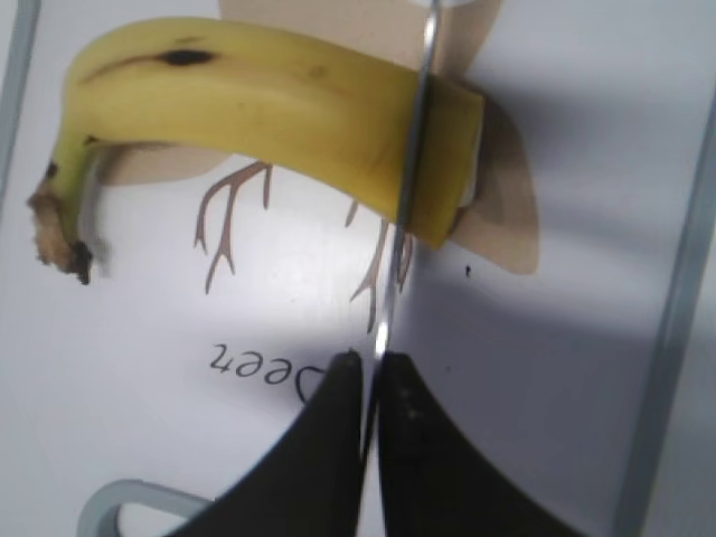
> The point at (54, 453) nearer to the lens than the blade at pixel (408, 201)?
no
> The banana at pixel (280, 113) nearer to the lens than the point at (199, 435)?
yes
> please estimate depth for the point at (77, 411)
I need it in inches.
7.3 in
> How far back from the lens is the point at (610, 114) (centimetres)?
15.6 cm
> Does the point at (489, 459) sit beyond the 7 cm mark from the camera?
yes
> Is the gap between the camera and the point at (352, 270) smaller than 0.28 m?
yes
